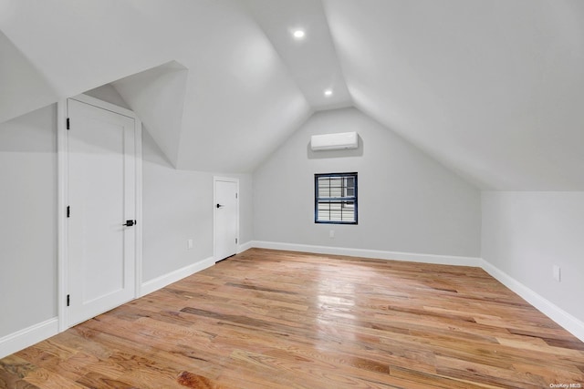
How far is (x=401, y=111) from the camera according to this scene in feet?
9.50

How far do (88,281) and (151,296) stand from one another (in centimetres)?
67

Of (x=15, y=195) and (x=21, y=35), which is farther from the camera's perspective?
(x=15, y=195)

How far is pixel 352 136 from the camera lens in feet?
13.6

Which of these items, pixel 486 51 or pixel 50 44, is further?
pixel 50 44

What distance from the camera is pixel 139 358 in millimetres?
1671

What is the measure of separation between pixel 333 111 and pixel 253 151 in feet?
5.73

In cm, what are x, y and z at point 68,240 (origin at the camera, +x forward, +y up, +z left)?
(202, -40, 195)

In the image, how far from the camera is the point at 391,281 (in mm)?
3139

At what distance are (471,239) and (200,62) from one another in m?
4.51

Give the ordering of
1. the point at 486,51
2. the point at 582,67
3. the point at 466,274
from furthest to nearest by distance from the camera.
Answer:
the point at 466,274, the point at 486,51, the point at 582,67

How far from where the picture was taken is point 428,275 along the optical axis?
3.36m

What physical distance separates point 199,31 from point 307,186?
124 inches

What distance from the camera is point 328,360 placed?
5.42 feet

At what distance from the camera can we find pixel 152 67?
2.03m

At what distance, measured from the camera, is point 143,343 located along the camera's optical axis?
183cm

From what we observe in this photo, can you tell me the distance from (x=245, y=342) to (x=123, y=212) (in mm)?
1861

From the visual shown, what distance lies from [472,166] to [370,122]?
6.02 ft

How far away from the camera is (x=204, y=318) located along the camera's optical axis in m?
2.21

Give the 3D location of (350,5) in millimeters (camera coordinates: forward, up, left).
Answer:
(1699, 1386, -432)

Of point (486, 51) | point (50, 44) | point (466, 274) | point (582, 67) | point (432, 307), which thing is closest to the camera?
point (582, 67)

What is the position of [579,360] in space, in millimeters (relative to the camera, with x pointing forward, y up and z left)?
(1628, -1167, -2024)

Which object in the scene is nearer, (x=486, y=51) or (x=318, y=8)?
(x=486, y=51)
